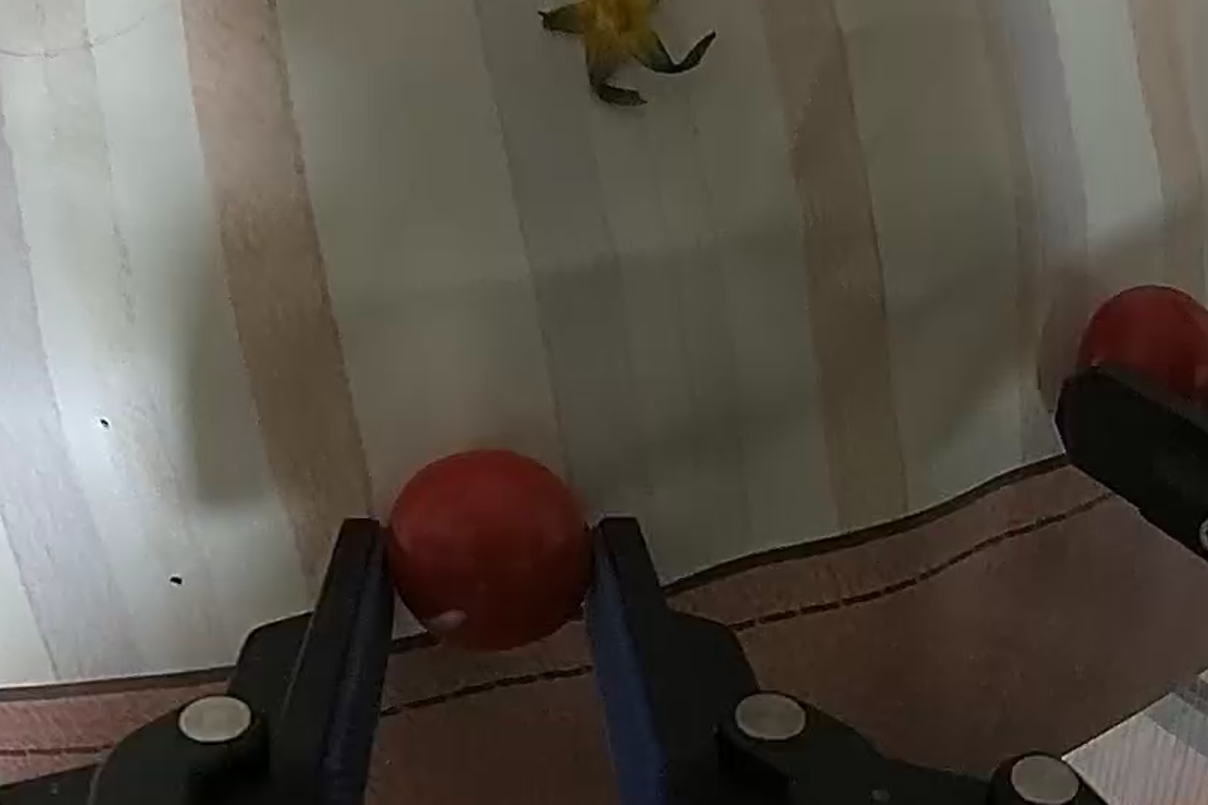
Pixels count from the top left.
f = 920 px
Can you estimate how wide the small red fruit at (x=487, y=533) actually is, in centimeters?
2.5 centimeters

